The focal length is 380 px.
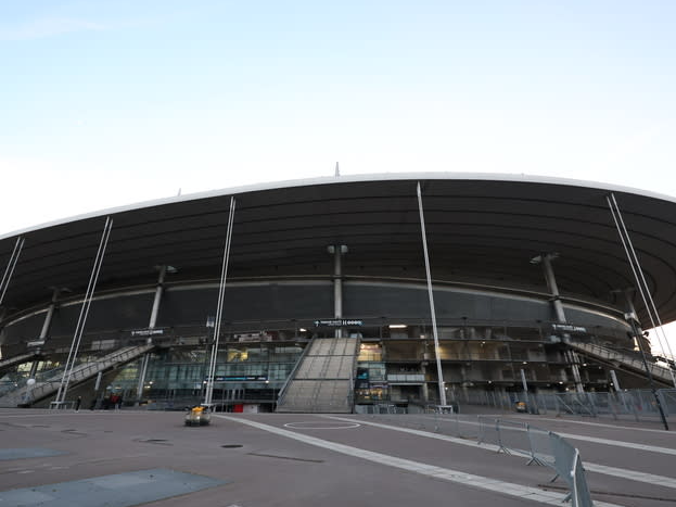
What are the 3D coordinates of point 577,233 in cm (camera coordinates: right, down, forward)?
(2629, -215, 4196)

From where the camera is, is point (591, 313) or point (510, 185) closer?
point (510, 185)

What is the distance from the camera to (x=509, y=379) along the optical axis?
42.0 m

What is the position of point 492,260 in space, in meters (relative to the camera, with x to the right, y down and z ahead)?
(19.91, 0.83, 49.28)

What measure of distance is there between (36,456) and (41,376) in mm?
36056

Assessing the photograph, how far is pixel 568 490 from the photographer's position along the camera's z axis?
233 inches

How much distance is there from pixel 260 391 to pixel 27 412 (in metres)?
21.5

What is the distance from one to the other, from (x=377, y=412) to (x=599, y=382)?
32914mm

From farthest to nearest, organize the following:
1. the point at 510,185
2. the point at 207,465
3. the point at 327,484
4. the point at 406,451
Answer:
the point at 510,185, the point at 406,451, the point at 207,465, the point at 327,484

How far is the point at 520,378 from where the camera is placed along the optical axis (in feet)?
139

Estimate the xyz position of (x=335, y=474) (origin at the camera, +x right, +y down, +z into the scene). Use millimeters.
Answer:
(-43, 3829, 6543)

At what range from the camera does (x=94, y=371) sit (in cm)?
3688

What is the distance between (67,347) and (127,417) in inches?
1561

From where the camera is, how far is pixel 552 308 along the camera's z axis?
4918 cm

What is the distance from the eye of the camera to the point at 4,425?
1347 centimetres

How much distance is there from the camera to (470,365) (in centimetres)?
4257

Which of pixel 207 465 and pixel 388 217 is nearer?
pixel 207 465

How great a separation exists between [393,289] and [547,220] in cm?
1944

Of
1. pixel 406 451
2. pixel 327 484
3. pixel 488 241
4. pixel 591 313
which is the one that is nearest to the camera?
pixel 327 484

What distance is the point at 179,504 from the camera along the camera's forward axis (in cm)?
449

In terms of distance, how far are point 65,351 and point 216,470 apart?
182 ft

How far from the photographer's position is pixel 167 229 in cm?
4172

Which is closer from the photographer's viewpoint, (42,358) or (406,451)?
(406,451)
